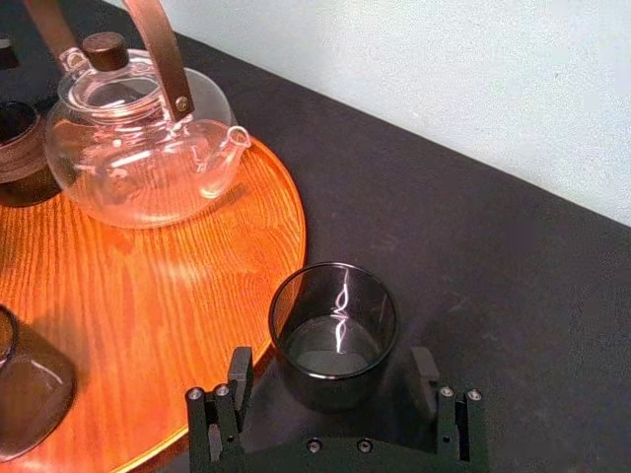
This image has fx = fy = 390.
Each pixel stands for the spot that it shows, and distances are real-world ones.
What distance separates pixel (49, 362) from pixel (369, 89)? 347 mm
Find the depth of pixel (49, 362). 206 mm
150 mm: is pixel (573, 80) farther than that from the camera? yes
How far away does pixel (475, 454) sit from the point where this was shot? 137 mm
